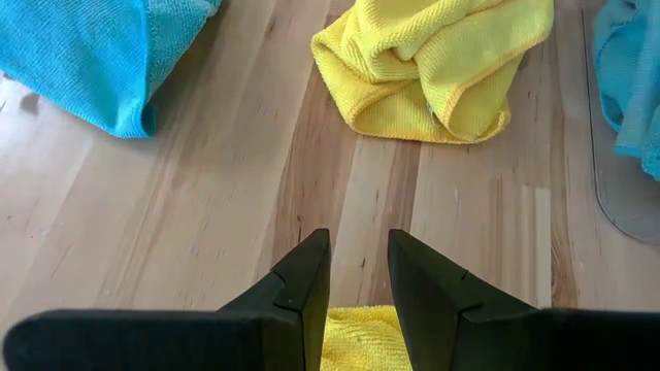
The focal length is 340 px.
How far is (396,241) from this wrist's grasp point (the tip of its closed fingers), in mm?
17

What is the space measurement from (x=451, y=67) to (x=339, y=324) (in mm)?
166

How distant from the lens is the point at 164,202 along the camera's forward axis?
21.4cm

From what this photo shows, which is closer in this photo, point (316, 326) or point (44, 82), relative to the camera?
point (316, 326)

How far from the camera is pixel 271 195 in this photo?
0.216 m

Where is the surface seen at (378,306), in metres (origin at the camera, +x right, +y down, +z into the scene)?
(0.027, 0.067, 0.191)

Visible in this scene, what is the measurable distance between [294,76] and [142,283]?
0.561ft

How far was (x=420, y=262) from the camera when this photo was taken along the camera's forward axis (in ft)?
0.258

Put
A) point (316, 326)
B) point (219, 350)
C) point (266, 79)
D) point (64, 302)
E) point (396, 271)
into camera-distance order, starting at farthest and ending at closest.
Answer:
point (266, 79)
point (64, 302)
point (396, 271)
point (316, 326)
point (219, 350)

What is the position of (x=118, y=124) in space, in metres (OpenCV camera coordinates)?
(-0.140, -0.042, 0.216)

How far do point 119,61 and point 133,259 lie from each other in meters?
0.126

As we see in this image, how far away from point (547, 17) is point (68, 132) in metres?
0.336

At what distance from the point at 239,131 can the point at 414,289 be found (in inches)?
7.28

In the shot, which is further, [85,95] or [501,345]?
[85,95]

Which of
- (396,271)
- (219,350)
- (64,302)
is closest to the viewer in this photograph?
(219,350)

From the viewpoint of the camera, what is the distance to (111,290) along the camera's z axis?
0.196 metres

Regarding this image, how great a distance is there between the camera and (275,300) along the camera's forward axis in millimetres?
62

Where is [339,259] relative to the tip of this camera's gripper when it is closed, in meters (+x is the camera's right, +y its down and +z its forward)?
(-0.006, 0.024, 0.093)

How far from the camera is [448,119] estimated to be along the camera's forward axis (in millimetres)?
205

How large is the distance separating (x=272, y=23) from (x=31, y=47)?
0.157 m

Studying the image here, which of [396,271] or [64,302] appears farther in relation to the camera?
[64,302]

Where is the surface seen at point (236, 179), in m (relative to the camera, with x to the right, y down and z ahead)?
(-0.063, -0.006, 0.220)

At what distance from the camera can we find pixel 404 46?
202 millimetres

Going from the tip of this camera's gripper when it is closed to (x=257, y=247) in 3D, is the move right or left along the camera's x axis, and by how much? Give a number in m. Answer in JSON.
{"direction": "left", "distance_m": 0.056}

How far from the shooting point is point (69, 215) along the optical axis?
210mm

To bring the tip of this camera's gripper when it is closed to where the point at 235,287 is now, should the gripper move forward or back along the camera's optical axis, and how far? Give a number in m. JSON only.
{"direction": "forward", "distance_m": 0.087}

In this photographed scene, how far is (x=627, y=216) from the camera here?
0.213 meters
